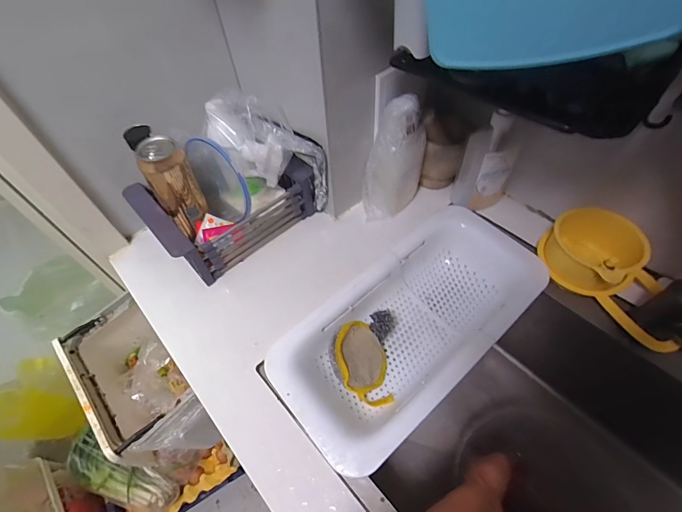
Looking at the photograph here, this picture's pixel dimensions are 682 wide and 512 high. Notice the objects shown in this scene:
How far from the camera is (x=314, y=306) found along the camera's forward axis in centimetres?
52.5

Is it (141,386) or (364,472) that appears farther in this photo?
(141,386)

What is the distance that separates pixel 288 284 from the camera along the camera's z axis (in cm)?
58.4

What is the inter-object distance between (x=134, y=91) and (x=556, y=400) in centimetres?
87.7

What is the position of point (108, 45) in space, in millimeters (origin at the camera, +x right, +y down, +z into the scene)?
(-323, -292, 477)

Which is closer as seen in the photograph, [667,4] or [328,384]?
[667,4]

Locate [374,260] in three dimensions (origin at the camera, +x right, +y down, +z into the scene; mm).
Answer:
(54, 8, 563)

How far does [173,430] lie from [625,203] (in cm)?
79.1

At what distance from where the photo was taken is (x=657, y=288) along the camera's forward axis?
494 mm

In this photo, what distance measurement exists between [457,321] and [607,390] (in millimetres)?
256

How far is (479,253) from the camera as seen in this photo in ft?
1.86

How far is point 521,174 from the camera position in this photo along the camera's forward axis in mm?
600

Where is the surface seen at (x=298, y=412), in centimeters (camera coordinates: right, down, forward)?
(-5.3, 19.4, 42.6)

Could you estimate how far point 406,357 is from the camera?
517 mm

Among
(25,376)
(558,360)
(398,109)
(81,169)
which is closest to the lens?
(398,109)

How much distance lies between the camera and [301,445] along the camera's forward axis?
16.19 inches

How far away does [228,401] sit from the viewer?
1.445 ft

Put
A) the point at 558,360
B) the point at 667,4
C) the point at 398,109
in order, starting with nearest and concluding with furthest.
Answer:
the point at 667,4 → the point at 398,109 → the point at 558,360

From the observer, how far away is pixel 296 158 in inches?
22.17

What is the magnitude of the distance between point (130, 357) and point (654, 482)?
37.70 inches

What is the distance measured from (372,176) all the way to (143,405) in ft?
1.86

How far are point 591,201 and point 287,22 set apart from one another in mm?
557
